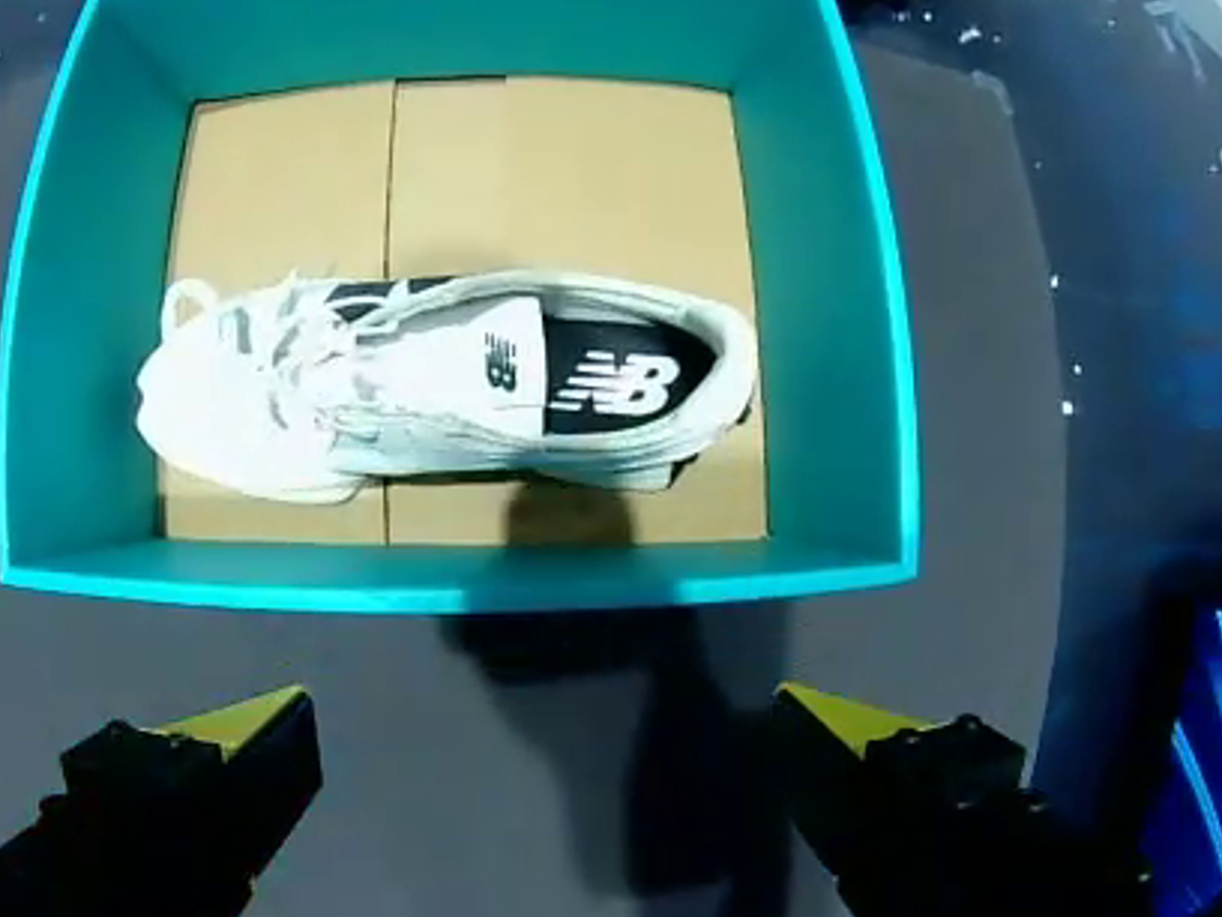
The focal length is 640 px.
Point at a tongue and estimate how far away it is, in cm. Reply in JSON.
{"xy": [465, 364], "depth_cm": 23.8}
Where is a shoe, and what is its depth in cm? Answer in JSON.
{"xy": [301, 394], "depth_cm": 23.8}
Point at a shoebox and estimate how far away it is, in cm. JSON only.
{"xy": [432, 94], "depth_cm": 33.6}
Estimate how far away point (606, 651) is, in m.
0.344
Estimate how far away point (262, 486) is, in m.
0.279
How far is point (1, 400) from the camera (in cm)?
19.1
